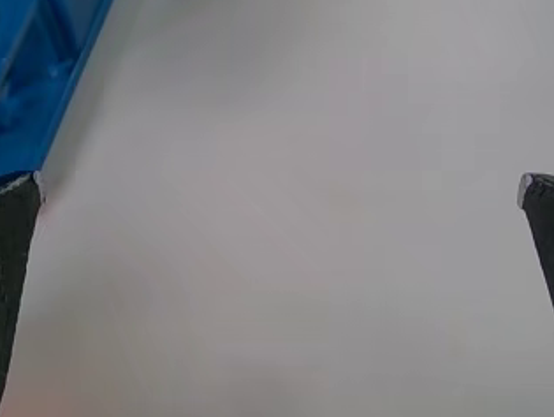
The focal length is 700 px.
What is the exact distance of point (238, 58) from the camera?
190 millimetres

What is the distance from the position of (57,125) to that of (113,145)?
1.5 centimetres

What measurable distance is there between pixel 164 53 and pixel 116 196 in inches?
1.70

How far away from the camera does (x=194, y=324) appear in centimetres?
16.5

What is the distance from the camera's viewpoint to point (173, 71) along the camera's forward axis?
0.617ft

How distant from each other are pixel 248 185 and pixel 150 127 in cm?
3.1

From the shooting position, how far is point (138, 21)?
0.191 metres

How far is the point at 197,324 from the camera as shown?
16.5 cm

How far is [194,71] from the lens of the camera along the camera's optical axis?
18.8 cm

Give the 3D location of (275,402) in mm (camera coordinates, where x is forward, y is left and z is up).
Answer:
(160, 1, -43)

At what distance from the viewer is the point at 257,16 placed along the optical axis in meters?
0.194

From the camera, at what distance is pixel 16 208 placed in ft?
0.294

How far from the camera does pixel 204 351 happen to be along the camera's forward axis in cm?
16.3

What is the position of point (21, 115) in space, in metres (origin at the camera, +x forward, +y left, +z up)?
(0.173, 0.066, 0.024)

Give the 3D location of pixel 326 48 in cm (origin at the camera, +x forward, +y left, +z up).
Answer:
(19.3, -1.4, 4.5)
